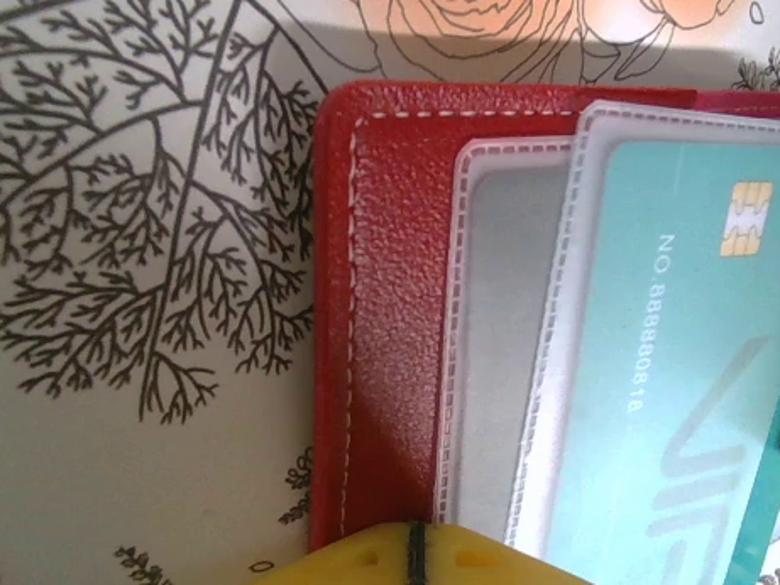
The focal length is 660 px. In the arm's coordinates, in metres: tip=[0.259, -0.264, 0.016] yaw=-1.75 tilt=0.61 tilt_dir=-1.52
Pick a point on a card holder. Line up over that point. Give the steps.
Card holder: at (381, 298)
Where the gripper would land: (397, 540)
Offset right in the picture ≈ -0.006 m
Offset up in the picture ≈ 0.041 m
Picture right, in the arm's axes = (cos(yaw), sin(yaw)) = (cos(-1.75), sin(-1.75)) = (-0.178, -0.984)
Picture up, in the arm's axes = (-sin(yaw), cos(yaw)) = (0.984, -0.178)
Move = offset right * picture right + offset up * picture up = -0.006 * (-0.178, -0.984) + 0.041 * (0.984, -0.178) = (0.041, -0.001) m
Target = tip + move = (0.259, -0.264) + (0.041, -0.001) = (0.300, -0.265) m
Length of the move = sqrt(0.041^2 + (-0.001)^2) = 0.041 m
Lined up before the move (within 0.02 m)? 0.041 >= 0.02, so no
